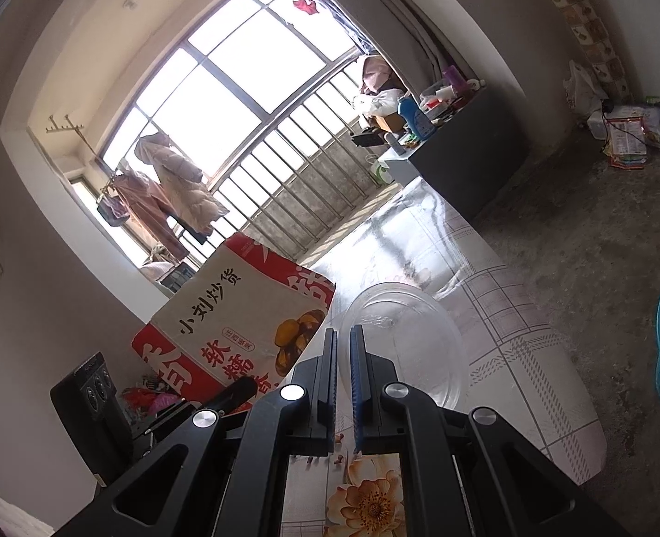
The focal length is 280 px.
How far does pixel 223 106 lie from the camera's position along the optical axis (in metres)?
2.17

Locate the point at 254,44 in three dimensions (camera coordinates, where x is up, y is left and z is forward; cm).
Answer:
(204.4, 72.0, 194.3)

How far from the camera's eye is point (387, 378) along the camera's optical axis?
0.09 metres

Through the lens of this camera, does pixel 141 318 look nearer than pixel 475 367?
No

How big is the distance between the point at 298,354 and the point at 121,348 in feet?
5.27

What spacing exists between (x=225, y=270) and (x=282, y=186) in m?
2.27

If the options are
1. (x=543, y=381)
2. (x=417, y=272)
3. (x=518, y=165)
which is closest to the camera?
(x=543, y=381)

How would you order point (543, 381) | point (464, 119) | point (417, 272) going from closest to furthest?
point (543, 381) → point (417, 272) → point (464, 119)

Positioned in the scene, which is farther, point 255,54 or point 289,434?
point 255,54

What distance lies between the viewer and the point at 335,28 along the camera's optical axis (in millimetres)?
1895

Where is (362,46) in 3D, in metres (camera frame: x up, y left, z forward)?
(1.734, -0.235, 1.716)

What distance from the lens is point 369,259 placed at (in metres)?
0.46

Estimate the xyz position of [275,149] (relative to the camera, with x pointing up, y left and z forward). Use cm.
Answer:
(101.8, 47.0, 225.6)

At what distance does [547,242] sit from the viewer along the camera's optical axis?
0.72 m

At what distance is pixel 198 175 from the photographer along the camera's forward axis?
5.903ft

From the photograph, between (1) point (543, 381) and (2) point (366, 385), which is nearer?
(2) point (366, 385)

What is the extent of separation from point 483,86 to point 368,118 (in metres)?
0.84

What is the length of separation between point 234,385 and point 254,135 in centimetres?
246.3

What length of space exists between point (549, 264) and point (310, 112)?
2.13 metres

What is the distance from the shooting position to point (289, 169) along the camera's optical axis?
2345mm

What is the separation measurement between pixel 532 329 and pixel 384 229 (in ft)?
1.12

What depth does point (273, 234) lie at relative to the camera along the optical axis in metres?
2.60

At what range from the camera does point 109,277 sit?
3.846ft
